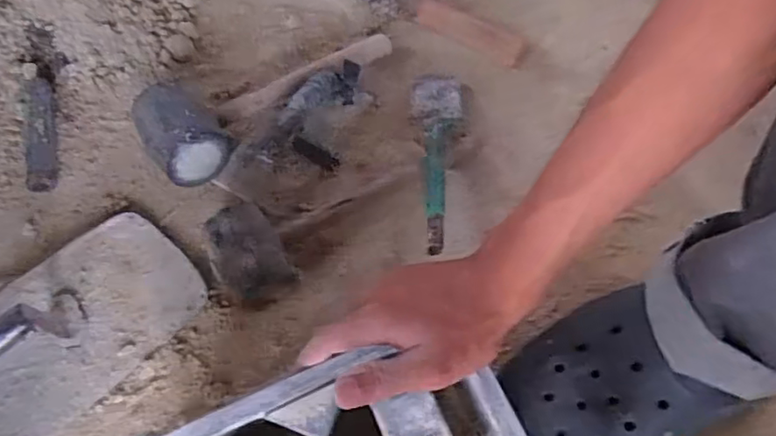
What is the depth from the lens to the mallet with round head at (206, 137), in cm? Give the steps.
Edges: (130, 112), (388, 54)
True span across the view: about 28.2 cm
Apparent span = sqrt((388 - 130)^2 + (112 - 54)^2) = 264 px
Focal length: about 600 px
Distance from the camera = focal length * true span / apparent span = 600 * 28.2 / 264 = 64.1 cm
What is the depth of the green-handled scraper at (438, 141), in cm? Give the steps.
Edges: (436, 75), (436, 255)
True span across the view: about 17.9 cm
Apparent span = 255 - 75 = 180 px
Distance from the camera = focal length * true span / apparent span = 600 * 17.9 / 180 = 59.7 cm
